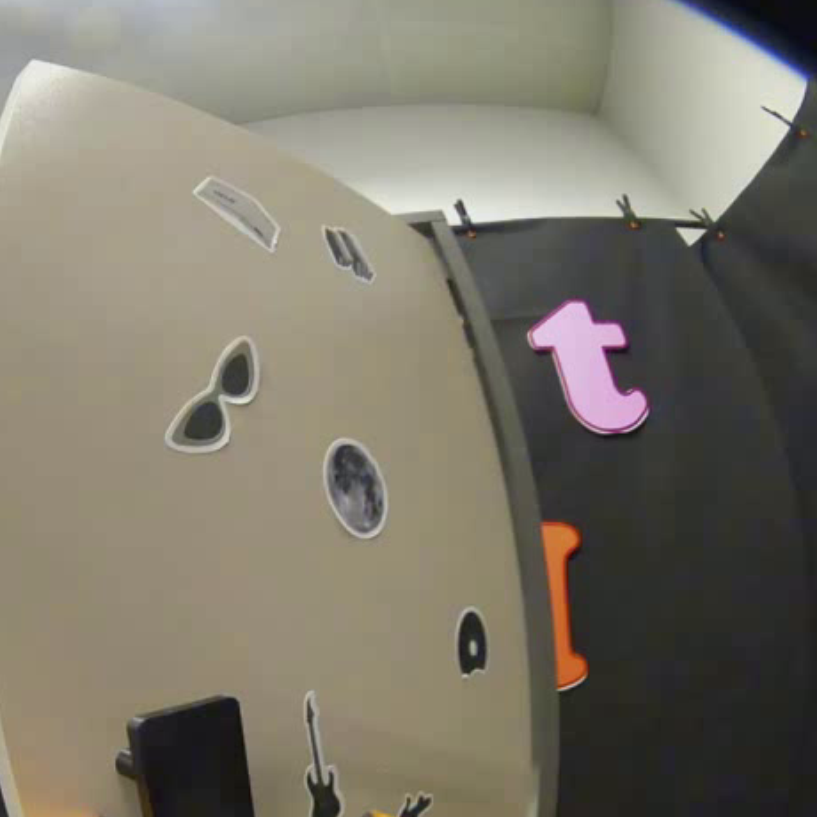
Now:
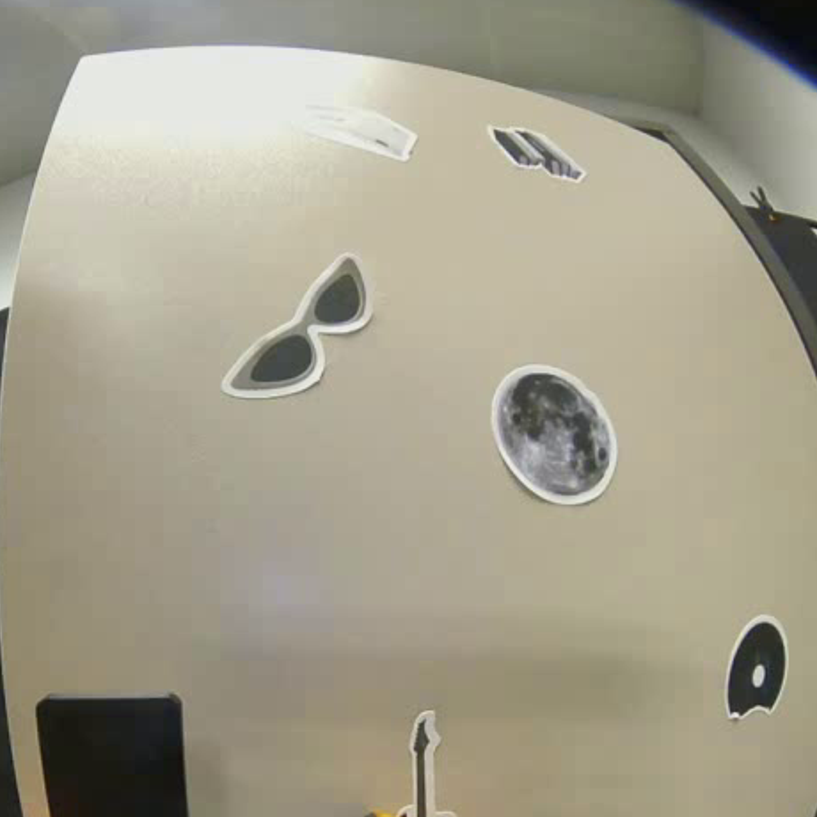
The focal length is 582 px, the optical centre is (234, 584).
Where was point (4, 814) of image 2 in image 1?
out of view
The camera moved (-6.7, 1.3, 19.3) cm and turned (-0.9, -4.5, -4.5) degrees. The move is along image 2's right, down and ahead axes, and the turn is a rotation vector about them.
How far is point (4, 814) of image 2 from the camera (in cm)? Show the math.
Same point in image 1: out of view, so can't triangulate
Depth ≈ 95.5 cm
